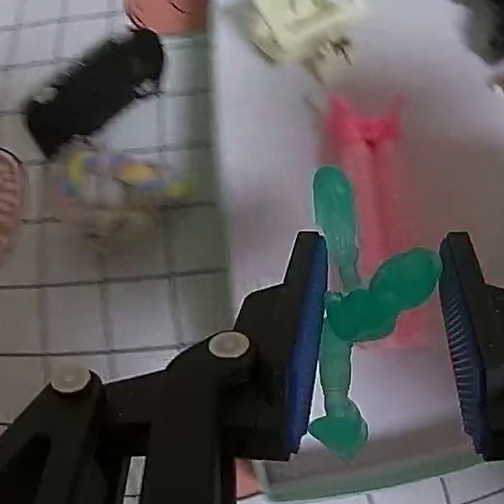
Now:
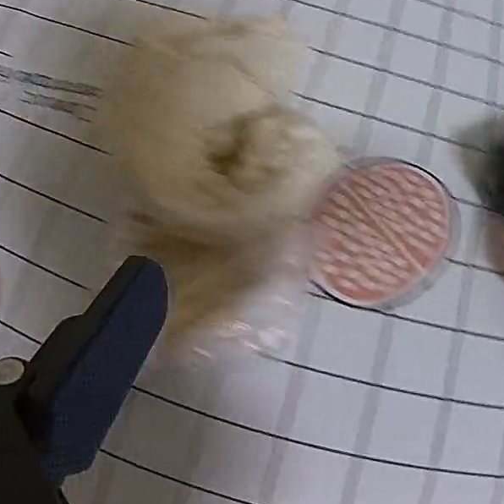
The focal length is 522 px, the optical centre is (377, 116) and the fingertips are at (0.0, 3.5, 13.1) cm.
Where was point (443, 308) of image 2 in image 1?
[26, 268]
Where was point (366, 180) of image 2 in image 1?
out of view
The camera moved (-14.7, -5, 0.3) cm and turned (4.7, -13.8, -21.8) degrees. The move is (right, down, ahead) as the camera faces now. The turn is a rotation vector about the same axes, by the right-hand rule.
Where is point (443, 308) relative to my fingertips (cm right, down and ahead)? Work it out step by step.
Same point in image 1: (26, 268)
Lens distortion: too large to triangulate
Depth by eye ~ 20.1 cm
Right of the camera ~ 2.7 cm
Down from the camera ~ 7.8 cm
From the fingertips = (right, down, depth) - fingertips = (2.7, 7.8, 20.1) - (0.0, 3.5, 13.1) = (2.7, 4.3, 7.0) cm
Between the fingers? no
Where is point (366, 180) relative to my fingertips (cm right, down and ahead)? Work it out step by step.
Same point in image 1: out of view, so can't triangulate
Depth by eye ~ 22.6 cm
Right of the camera = (x - centre x) * depth / focal length = (366 - 377) * 22.6 / 522 = -0.5 cm
Down from the camera = (y - centre y) * depth / focal length = (180 - 116) * 22.6 / 522 = 2.8 cm
From the fingertips = (right, down, depth) - fingertips = (-0.5, 2.8, 22.6) - (0.0, 3.5, 13.1) = (-0.5, -0.7, 9.5) cm
Between the fingers? no
